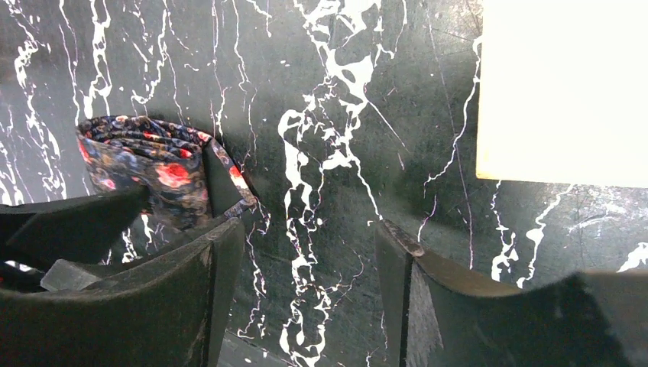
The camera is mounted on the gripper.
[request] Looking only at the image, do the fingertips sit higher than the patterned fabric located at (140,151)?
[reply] no
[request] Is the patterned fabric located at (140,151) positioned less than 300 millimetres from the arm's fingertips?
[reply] yes
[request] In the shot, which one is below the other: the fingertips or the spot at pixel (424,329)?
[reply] the spot at pixel (424,329)
